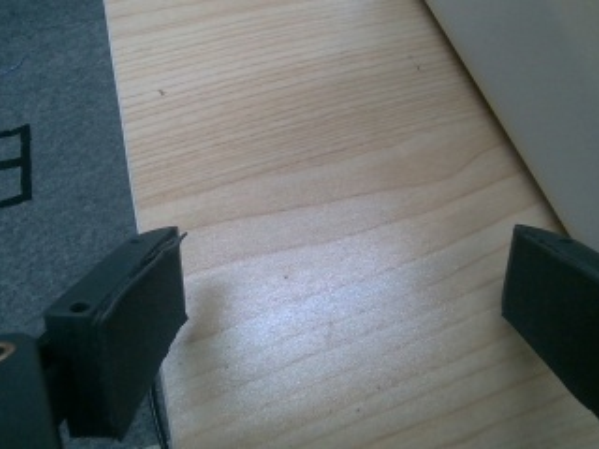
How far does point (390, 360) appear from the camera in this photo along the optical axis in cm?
10.6

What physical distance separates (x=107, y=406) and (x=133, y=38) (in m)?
0.14

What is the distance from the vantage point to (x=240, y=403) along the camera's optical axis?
103 mm

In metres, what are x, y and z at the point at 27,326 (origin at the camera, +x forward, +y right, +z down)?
(0.717, -0.483, 0.181)

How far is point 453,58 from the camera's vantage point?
0.15 meters

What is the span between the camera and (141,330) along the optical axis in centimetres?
7.3

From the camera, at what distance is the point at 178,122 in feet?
0.46

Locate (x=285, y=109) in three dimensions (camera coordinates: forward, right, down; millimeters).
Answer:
(140, -5, -40)

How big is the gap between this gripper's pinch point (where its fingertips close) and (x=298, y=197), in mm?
23

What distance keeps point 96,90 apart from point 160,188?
37.33 inches

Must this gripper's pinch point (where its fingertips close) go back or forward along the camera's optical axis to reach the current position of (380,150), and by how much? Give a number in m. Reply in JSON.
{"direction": "forward", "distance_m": 0.019}

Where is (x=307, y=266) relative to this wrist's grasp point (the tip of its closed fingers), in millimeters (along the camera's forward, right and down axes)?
(4, -7, 5)

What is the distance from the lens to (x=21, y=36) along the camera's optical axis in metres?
1.00

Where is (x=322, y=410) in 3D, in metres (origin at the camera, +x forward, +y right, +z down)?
(0.102, 0.006, 0.047)

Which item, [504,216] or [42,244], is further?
[42,244]

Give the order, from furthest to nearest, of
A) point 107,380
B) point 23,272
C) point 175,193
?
point 23,272 > point 175,193 > point 107,380

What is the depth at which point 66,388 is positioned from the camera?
0.205ft

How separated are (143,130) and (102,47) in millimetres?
1022

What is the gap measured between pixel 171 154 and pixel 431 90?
92mm

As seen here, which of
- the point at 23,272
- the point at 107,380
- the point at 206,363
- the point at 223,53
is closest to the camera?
the point at 107,380

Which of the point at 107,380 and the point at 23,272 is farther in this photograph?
the point at 23,272

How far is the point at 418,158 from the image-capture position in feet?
0.43

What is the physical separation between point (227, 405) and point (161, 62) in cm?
12.1

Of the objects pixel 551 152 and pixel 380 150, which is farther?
pixel 380 150

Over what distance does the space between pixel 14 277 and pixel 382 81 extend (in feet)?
2.76

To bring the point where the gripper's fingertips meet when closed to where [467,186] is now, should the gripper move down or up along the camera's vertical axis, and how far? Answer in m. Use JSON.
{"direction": "up", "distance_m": 0.019}

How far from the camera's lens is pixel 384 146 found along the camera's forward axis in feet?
0.44
